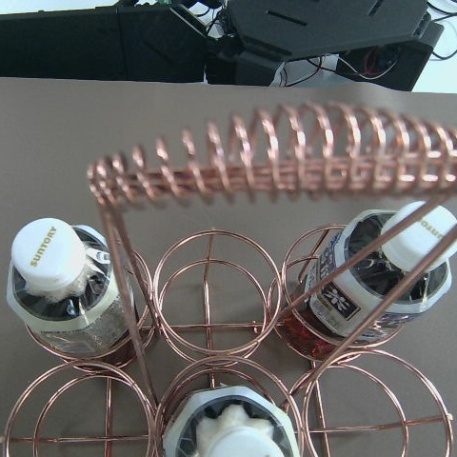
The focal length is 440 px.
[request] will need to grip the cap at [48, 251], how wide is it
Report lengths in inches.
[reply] The physical width of the cap at [48, 251] comes out to 1.2 in.
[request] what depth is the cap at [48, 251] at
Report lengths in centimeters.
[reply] From where the picture was taken, the cap at [48, 251] is about 20.1 cm away.
